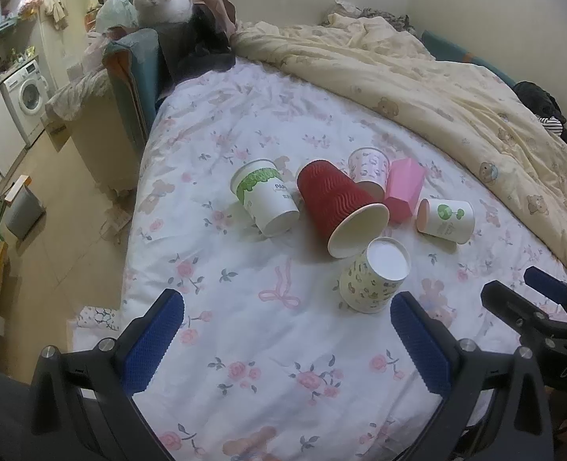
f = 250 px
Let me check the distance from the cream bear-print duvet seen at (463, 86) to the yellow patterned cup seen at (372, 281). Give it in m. 0.878 m
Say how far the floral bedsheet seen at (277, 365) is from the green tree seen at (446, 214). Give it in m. 0.296 m
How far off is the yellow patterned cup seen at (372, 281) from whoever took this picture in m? 0.228 m
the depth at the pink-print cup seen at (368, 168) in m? 0.324 m
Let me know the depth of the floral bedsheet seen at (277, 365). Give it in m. 0.218 m
